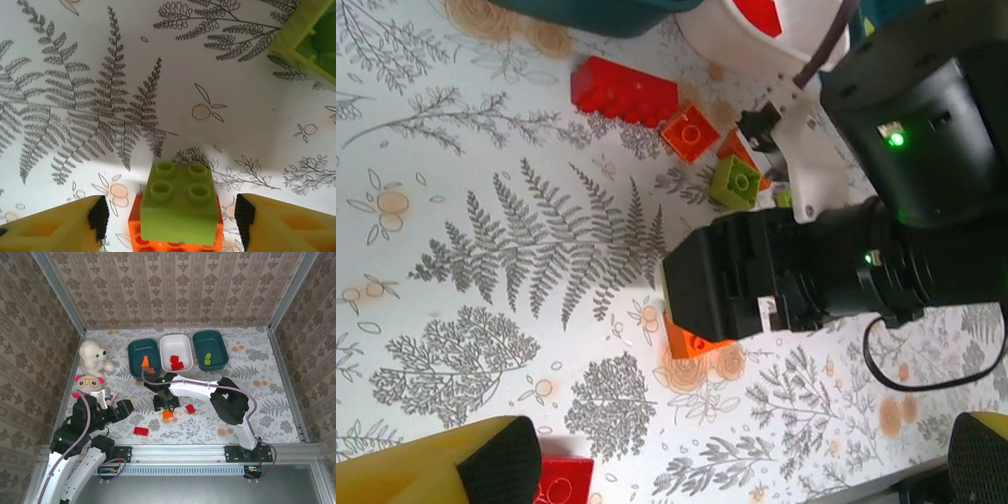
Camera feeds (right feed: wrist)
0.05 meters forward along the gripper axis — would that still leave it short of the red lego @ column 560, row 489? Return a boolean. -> True
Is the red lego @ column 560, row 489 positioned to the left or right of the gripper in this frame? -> Left.
